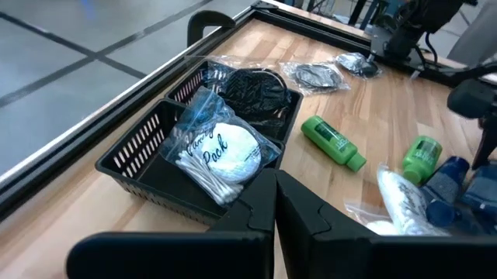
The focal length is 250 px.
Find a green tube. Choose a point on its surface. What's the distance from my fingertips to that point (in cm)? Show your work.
Where the fingertips would meet: at (273, 185), depth: about 11.0 cm
Green tube: at (323, 135), depth: about 36.1 cm
Ahead = object depth - fingertip depth = 36.1 - 11.0 = 25.1 cm
Right of the fingertips: about 9.5 cm
Down from the fingertips: about -2.8 cm
Distance = sqrt(ahead^2 + right^2 + down^2) = sqrt(25.1^2 + 9.5^2 + (-2.8)^2) = 27.0 cm
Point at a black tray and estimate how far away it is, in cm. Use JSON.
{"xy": [145, 174], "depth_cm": 28.8}
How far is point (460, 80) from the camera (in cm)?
59.1
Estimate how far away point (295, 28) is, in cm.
66.3
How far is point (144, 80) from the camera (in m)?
0.385
